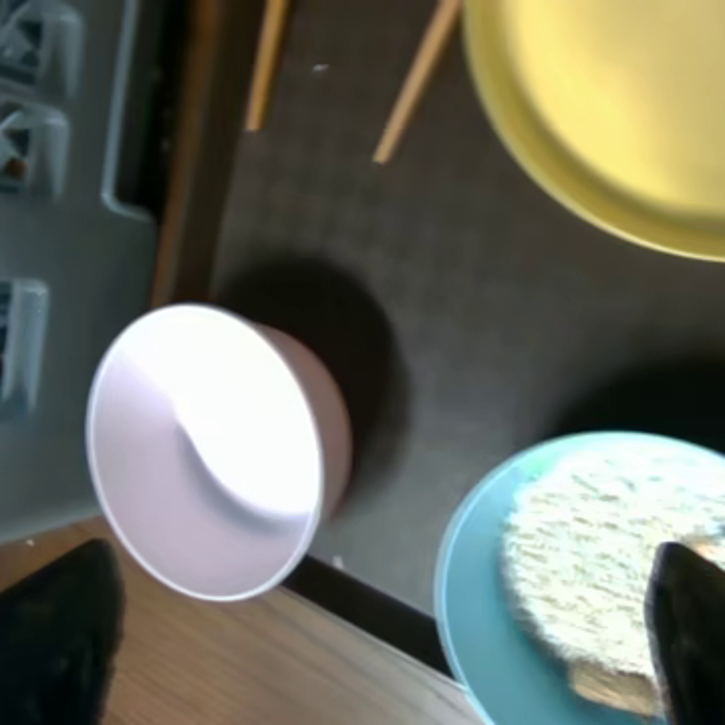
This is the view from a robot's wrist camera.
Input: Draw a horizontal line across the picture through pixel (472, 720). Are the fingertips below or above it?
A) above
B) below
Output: A
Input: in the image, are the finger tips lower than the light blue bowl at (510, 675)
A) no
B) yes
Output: A
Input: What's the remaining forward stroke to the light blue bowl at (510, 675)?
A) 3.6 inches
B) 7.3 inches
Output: A
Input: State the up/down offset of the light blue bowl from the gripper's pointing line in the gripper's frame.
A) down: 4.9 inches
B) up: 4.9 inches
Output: A
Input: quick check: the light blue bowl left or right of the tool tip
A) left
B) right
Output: B
